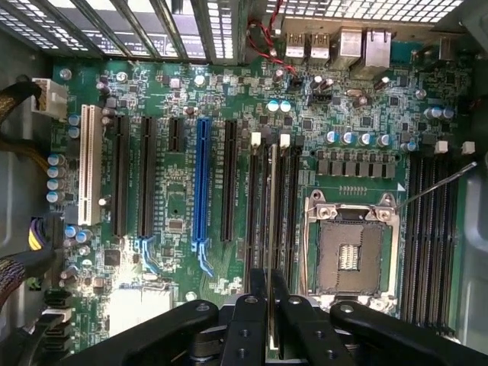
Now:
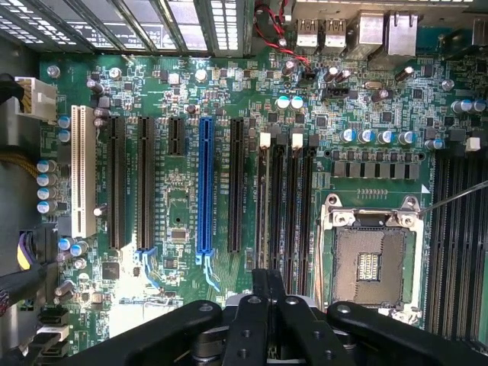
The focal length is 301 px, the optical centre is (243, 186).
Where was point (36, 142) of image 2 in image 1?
[47, 138]
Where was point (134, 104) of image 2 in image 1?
[138, 105]
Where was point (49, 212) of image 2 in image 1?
[58, 201]
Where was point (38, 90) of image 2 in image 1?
[52, 90]
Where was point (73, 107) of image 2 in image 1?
[83, 106]
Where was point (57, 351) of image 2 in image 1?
[60, 332]
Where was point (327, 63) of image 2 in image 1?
[313, 72]
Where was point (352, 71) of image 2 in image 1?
[335, 79]
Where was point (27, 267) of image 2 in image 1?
[39, 247]
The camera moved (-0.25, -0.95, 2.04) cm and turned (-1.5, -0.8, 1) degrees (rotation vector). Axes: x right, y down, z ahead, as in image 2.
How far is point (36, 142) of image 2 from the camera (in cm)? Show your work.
Match in image 1: (47, 138)
Lens distortion: small
With the camera's turn undone = (47, 138) rotated by (1.5, 0.8, -1) degrees = (51, 134)
Shift in x = 51 − 36 = 15 px
Pixels from centre = 51 − 243 = -192 px
Depth = (focal length × move right − pixels from centre × move ahead) / shift = (301 × (-0.25) − (-192) × 2.04) / 15 = (-75.25 − (-391.68)) / 15 = 316.43 / 15 = 21.1 cm
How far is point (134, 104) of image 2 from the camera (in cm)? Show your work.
Match in image 1: (138, 105)
Lens distortion: small
With the camera's turn undone = (138, 105) rotated by (1.5, 0.8, -1) degrees = (140, 99)
Shift in x = 140 − 134 = 6 px, too small to triangulate
Estimated depth ≈ 20.5 cm
